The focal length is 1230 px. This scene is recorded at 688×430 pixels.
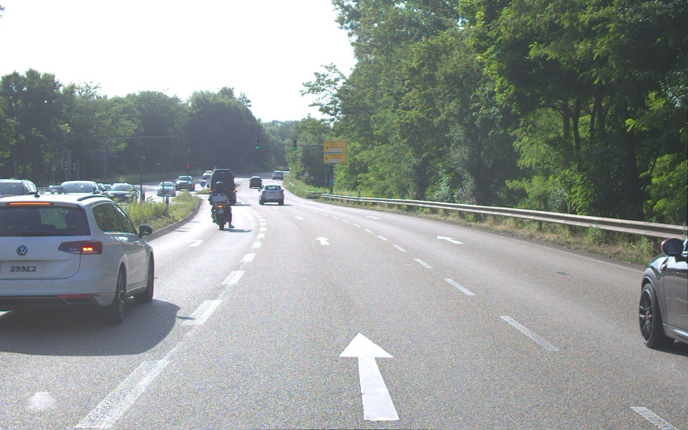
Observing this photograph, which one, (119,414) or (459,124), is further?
(459,124)

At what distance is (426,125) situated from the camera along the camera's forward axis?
224 ft

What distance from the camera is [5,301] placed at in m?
12.0

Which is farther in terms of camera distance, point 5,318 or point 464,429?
point 5,318

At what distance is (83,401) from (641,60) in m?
24.4

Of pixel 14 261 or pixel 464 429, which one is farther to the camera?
pixel 14 261

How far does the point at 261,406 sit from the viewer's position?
870 cm

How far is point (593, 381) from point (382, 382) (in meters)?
1.68

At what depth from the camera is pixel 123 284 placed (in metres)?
13.5

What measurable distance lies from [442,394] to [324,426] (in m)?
1.53

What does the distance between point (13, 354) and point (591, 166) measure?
3617cm

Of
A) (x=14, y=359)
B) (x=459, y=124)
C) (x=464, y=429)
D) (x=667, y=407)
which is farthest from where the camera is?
(x=459, y=124)

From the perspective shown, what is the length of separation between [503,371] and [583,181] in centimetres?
3100

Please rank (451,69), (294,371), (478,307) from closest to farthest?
(294,371), (478,307), (451,69)

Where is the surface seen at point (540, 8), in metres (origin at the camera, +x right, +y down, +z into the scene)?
(4.61, -4.65, 28.50)

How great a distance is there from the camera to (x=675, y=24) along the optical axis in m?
25.8

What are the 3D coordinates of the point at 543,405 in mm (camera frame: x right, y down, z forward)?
(1439, 1380, 8741)

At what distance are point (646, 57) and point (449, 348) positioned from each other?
20737mm

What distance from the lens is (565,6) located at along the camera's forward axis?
27443 mm

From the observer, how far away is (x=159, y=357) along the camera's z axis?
1121 cm

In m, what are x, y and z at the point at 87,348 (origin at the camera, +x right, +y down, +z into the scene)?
(-2.45, 1.32, 11.86)

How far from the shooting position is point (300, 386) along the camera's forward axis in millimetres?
9450

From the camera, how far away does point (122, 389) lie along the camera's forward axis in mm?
9427
